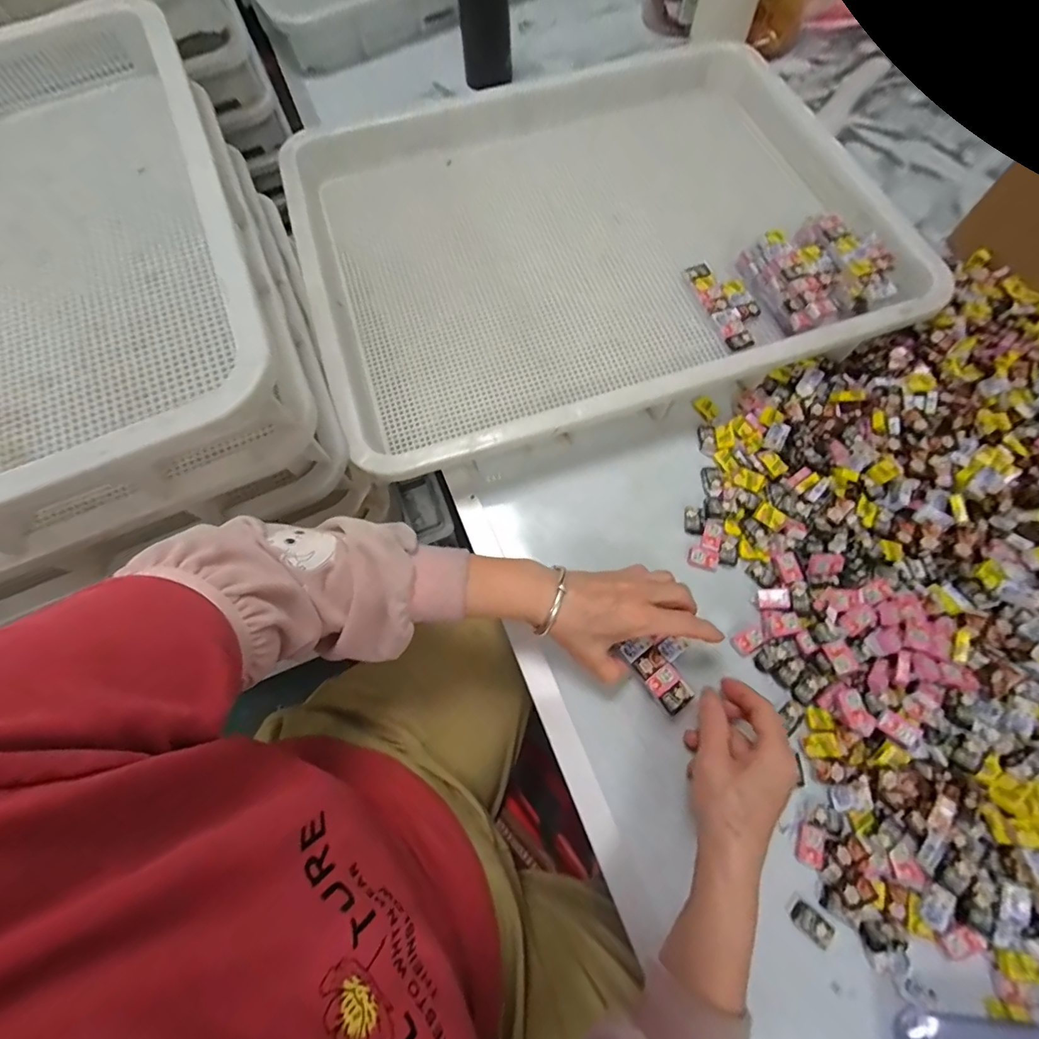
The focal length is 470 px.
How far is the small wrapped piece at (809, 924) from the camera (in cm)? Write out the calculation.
Edges: (791, 904), (832, 940)
True size ≈ 4.0 cm
Size in pixels = √((832 − 791)² + (940 − 904)²) = 55 px
Depth = focal length × true size ÷ size in pixels = 470 × 4.0 ÷ 55 = 34.2 cm
